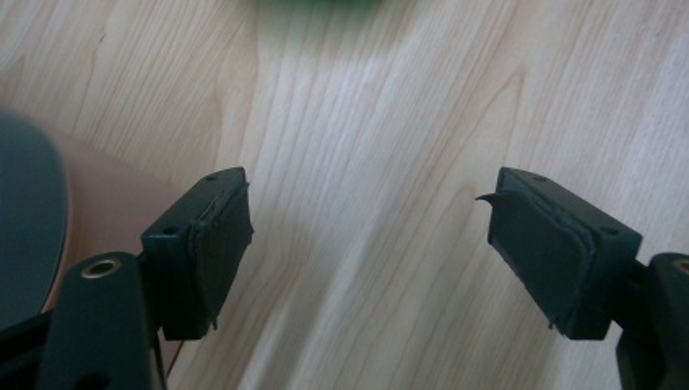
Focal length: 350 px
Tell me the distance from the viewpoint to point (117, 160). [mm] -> 187
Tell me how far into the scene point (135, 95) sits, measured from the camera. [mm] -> 193
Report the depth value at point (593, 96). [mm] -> 126
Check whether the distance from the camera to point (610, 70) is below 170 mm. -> yes
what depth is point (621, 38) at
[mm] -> 127
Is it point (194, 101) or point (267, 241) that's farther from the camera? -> point (194, 101)
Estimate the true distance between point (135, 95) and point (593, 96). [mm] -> 216
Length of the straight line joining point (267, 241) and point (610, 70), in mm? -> 147
